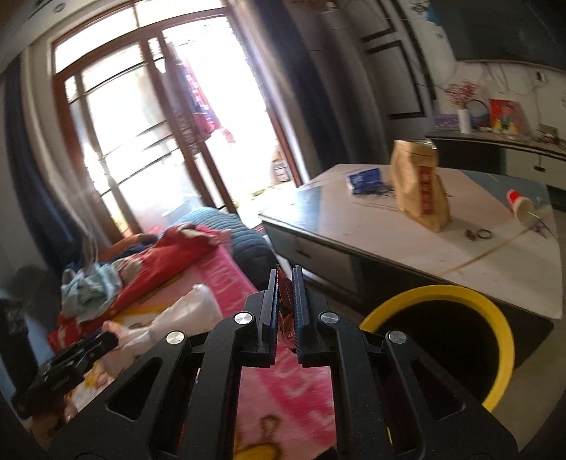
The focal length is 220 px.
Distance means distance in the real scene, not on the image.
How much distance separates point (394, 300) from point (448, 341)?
0.177 metres

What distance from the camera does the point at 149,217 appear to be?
150.2cm

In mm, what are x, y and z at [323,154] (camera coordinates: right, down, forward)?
(356, -631, 1848)

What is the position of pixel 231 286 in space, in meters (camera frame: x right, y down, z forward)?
(-0.109, 0.128, 0.442)

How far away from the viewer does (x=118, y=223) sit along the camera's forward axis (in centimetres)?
135.3

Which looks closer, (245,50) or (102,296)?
(102,296)

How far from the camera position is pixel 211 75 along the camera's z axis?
6.213 feet

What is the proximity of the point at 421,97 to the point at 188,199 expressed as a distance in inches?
91.30

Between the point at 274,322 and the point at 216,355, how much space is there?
0.093ft

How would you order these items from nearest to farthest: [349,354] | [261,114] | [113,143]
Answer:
[349,354], [113,143], [261,114]

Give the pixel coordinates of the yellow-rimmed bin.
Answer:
(495, 318)

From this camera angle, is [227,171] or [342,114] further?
[227,171]

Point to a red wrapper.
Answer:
(283, 300)

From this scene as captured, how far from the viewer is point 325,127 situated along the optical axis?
179.9 cm

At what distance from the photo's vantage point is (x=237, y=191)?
267.9cm

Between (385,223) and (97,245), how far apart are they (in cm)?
168.6

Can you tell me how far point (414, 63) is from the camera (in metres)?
1.306

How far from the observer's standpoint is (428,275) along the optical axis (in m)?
0.421

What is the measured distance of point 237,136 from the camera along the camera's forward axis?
2.379 m
